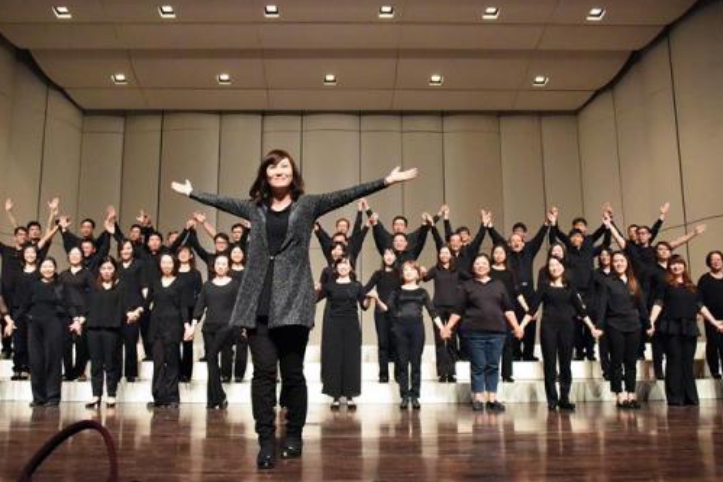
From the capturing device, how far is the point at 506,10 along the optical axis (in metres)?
9.58

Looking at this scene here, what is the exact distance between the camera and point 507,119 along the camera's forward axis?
13.7 m

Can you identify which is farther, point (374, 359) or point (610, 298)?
point (374, 359)

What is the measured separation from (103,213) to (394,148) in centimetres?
580

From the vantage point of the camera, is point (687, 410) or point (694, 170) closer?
point (687, 410)

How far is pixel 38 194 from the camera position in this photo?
11736mm

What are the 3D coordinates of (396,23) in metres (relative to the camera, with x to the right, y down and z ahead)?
(0.51, -3.20, 9.89)

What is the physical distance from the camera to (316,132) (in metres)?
13.4

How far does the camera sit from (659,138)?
35.1ft

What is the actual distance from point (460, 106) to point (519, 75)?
5.24 feet

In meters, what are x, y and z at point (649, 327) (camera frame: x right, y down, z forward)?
(2.95, 0.89, 7.05)

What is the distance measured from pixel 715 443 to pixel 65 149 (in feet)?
39.1

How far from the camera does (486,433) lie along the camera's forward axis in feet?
14.2

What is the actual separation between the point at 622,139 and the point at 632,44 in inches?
74.0

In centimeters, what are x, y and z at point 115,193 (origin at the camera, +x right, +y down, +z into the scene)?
(-478, -93, 1299)

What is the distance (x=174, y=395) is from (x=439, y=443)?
11.4ft

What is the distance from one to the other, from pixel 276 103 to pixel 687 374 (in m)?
8.78

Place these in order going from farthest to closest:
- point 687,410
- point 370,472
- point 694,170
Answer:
point 694,170
point 687,410
point 370,472

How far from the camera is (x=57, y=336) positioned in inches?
253

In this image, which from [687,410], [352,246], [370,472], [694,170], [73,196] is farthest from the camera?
[73,196]

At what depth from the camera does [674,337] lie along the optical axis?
6697 millimetres

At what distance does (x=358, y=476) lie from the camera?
2805mm

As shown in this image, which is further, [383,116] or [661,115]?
[383,116]
